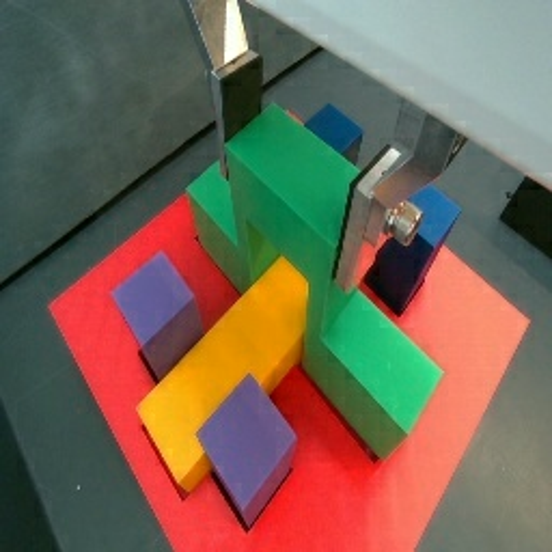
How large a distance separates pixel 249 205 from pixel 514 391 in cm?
24.0

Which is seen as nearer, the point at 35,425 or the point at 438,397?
the point at 438,397

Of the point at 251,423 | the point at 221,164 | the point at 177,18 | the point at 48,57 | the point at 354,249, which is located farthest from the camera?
the point at 177,18

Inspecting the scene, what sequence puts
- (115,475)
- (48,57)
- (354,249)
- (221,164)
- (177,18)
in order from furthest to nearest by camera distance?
(177,18), (48,57), (115,475), (221,164), (354,249)

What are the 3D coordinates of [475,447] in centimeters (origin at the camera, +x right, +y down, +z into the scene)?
(14.8, 9.1, 24.0)

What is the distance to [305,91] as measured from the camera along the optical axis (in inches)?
16.36

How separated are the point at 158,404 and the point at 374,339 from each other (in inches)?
4.36

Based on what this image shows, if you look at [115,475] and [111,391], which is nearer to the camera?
[111,391]

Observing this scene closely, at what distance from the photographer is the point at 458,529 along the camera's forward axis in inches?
8.62

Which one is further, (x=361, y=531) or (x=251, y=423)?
(x=361, y=531)

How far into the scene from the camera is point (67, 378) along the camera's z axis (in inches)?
10.23

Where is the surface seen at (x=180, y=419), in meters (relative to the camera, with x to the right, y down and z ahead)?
(-0.044, 0.052, 0.166)

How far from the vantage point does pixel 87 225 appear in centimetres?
32.5

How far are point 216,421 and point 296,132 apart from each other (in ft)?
0.327

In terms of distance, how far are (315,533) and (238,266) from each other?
0.118 meters

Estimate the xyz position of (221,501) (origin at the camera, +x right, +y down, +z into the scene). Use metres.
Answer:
(-0.025, 0.088, 0.176)

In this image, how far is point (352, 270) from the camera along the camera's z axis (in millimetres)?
122

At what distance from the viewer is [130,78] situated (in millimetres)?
329

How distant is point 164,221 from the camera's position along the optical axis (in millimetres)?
256

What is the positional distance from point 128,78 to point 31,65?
7.8 cm

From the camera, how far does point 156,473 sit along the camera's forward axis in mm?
181

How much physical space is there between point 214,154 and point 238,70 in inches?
9.33

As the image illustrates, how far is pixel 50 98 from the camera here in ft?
0.974
